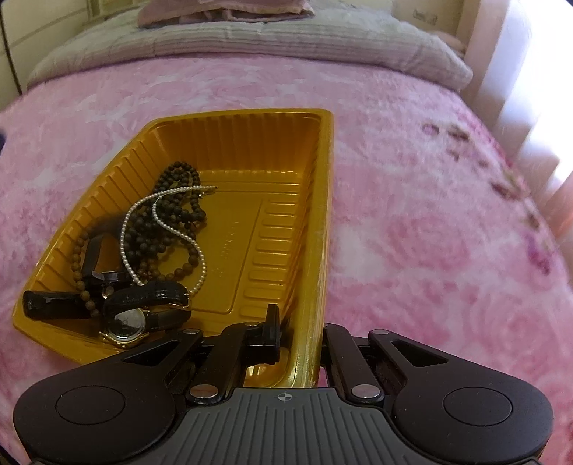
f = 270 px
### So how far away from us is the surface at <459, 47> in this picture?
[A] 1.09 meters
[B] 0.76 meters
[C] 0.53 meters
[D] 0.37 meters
A

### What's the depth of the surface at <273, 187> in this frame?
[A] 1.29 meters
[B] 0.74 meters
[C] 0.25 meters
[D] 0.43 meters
C

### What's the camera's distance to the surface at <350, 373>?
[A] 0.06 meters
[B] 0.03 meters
A

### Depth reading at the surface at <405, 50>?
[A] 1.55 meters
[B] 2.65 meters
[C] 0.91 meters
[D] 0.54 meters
D

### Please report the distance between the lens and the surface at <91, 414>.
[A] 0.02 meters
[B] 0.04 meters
B

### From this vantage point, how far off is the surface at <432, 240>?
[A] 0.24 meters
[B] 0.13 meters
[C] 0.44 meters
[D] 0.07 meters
A

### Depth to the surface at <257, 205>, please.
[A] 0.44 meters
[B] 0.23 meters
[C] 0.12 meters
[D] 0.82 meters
B

